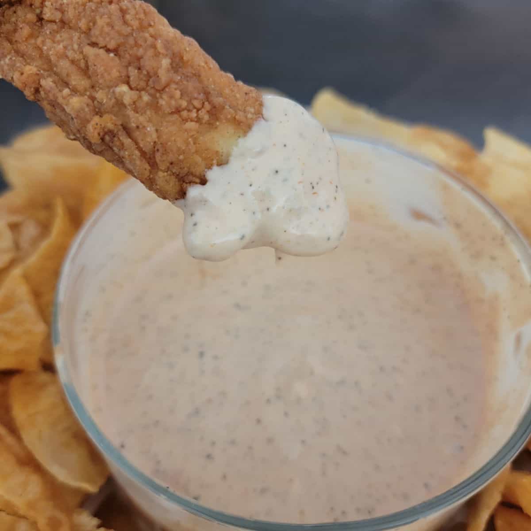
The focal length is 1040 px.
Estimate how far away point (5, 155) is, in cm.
23.4
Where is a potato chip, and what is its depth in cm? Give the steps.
Pixel: (393, 132)
Edges: (311, 103), (474, 160)
Apparent size = √((474 - 311)² + (160 - 103)²) = 173 px
Real size ≈ 4.2 cm
Distance = focal length · real size / apparent size = 1040 · 4.2 / 173 = 25.2 cm
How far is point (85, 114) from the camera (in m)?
0.16
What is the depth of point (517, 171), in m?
0.24
